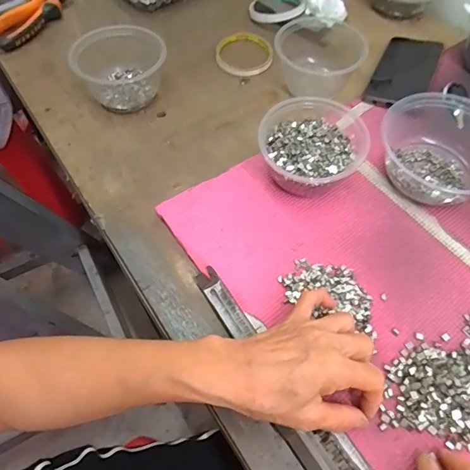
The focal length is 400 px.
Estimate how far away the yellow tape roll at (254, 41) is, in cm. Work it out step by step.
Edge pixels: (215, 54), (273, 54)
Actual size ≈ 8.4 cm
Size in the image = 273 - 215 = 58 px
Distance = focal length · actual size / size in the image = 400 · 8.4 / 58 = 57.9 cm
